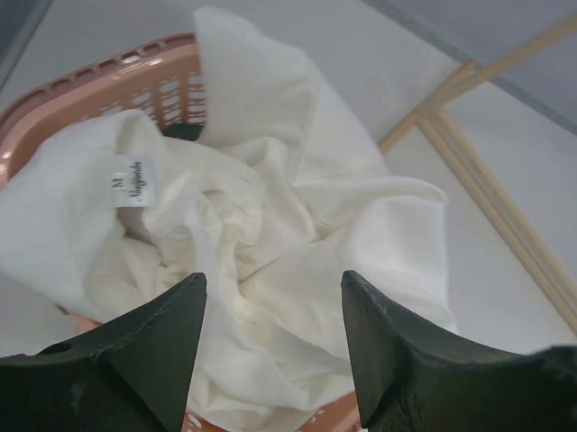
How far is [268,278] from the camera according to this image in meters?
0.243

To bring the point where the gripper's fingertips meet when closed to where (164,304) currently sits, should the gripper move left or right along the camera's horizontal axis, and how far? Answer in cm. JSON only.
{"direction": "left", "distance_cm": 2.9}

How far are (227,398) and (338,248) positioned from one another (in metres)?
0.129

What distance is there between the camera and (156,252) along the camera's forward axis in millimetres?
249

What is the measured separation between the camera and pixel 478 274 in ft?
1.694

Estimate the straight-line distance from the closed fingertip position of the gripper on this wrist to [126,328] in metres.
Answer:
0.071

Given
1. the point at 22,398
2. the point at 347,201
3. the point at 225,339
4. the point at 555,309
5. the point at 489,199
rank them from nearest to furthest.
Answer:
1. the point at 22,398
2. the point at 225,339
3. the point at 347,201
4. the point at 489,199
5. the point at 555,309

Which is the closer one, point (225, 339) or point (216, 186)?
point (225, 339)

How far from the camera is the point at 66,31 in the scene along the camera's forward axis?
0.374m

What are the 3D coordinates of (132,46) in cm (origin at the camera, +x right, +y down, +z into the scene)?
(-18.2, -19.7, 39.5)

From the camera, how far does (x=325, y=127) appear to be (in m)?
0.229

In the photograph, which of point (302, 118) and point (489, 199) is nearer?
point (302, 118)

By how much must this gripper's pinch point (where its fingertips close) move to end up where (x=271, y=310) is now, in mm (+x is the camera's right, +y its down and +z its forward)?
(-7, 38, 95)

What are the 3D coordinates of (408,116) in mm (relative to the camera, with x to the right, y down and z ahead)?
(160, -142, 482)

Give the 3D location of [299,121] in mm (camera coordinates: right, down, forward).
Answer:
(5, -66, 237)

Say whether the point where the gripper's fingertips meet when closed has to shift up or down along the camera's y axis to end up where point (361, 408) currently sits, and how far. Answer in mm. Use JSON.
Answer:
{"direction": "down", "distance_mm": 33}

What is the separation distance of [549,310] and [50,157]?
0.681 m

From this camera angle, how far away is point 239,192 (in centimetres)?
24.4

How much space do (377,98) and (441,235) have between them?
1.056 feet

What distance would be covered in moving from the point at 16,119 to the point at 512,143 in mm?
640

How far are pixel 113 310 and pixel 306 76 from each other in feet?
0.643

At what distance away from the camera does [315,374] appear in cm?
24.2

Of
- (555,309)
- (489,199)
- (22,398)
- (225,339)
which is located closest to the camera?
(22,398)

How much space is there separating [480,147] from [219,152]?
0.459m

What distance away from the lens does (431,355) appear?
63 millimetres

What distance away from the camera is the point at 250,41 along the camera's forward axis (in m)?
0.218
